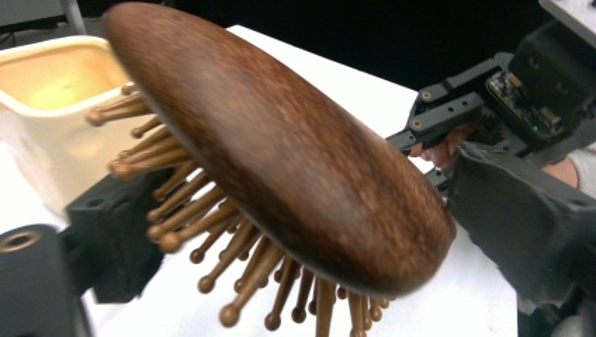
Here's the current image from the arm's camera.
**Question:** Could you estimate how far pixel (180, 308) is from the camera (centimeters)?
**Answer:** 19.7 centimeters

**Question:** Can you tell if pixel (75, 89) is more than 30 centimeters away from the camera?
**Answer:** no

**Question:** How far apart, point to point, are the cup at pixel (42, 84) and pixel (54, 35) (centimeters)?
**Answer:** 197.6 centimeters

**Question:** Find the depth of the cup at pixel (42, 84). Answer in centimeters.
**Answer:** 20.5 centimeters

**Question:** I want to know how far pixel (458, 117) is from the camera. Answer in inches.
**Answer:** 7.3 inches

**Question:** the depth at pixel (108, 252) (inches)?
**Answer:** 2.7 inches

